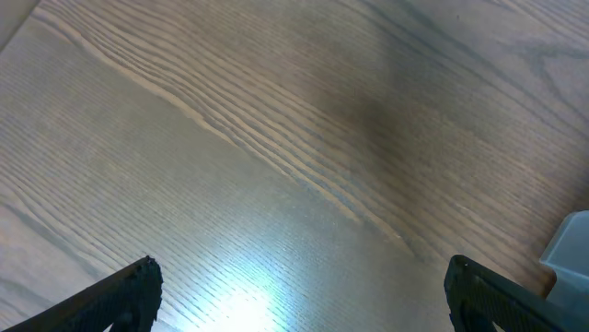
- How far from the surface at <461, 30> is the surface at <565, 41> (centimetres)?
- 11 cm
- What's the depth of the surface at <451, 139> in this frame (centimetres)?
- 31 cm
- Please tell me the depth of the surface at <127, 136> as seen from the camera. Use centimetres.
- 33 cm
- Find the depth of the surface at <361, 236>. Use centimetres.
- 30 cm
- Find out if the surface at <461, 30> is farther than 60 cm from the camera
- no
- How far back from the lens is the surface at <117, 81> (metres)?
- 0.33 m
